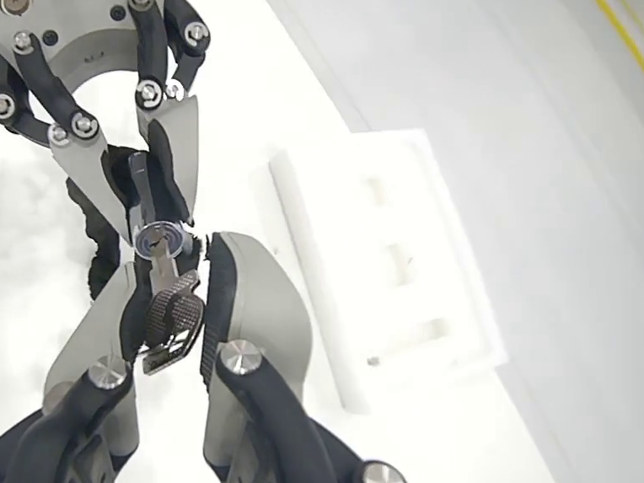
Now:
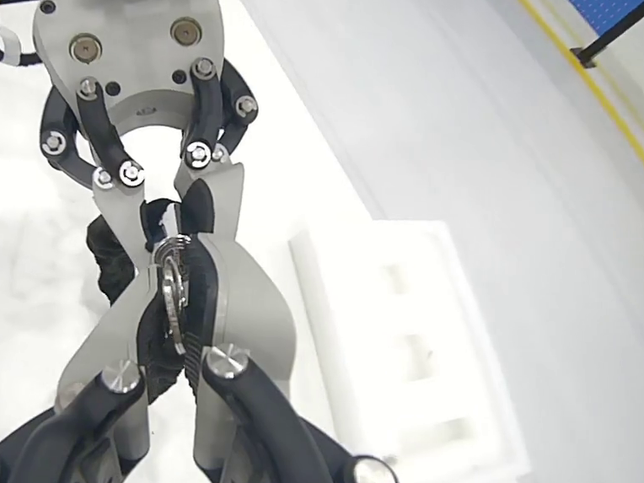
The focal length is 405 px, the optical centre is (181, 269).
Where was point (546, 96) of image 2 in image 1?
out of view
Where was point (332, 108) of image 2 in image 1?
[311, 20]
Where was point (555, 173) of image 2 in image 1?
[543, 72]
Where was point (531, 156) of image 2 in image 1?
[518, 56]
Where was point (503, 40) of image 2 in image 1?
out of view
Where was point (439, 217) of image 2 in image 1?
[425, 127]
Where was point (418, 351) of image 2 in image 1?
[399, 260]
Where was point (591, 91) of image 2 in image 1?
out of view
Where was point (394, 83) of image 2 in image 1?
out of view
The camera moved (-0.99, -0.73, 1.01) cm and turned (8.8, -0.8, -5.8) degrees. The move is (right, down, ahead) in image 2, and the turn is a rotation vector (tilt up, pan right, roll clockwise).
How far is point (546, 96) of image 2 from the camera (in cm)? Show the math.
In image 1: out of view, so can't triangulate
Estimated depth ≈ 180.8 cm
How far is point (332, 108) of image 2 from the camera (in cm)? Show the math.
In image 1: (311, 20)
Lens distortion: too large to triangulate
Estimated depth ≈ 145.1 cm
